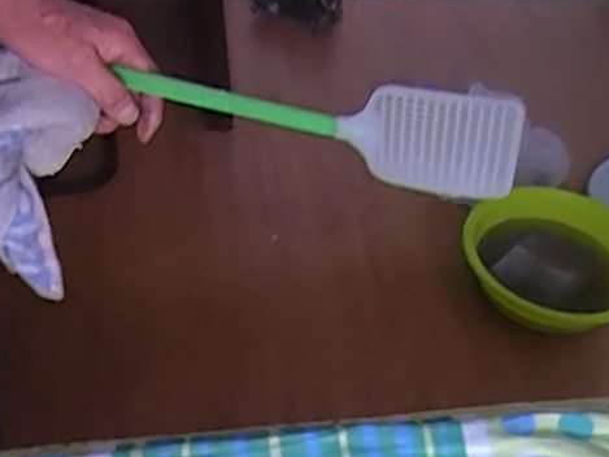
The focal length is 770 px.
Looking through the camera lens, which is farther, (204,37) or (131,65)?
(204,37)

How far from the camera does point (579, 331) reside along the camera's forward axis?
5.032 ft

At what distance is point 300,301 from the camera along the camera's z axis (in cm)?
162.8

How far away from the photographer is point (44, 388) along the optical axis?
140.9 centimetres

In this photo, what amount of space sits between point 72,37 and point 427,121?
250 mm

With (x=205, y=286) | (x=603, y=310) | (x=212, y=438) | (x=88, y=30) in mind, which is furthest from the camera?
(x=205, y=286)

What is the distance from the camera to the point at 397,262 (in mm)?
1608

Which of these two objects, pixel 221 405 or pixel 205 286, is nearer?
pixel 221 405

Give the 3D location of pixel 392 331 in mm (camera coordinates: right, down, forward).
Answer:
(182, 213, 1583)

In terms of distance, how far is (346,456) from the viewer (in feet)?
2.387

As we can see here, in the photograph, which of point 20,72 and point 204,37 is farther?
point 204,37

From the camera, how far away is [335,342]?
1554mm

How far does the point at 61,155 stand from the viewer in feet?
1.978

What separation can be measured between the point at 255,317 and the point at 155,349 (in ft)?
0.705

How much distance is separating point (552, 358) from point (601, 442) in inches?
32.26

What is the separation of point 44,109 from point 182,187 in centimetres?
129.7

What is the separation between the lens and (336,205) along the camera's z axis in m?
1.720

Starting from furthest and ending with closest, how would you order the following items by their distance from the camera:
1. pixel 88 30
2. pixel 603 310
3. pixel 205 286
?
pixel 205 286
pixel 603 310
pixel 88 30

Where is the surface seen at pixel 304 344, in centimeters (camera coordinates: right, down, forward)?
(0.0, 23.5, 155.8)

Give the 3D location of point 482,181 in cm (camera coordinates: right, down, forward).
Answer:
(12.1, -3.2, 52.5)

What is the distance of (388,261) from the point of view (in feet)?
5.374

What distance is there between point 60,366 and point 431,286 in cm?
76.5

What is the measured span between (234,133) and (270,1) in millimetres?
538
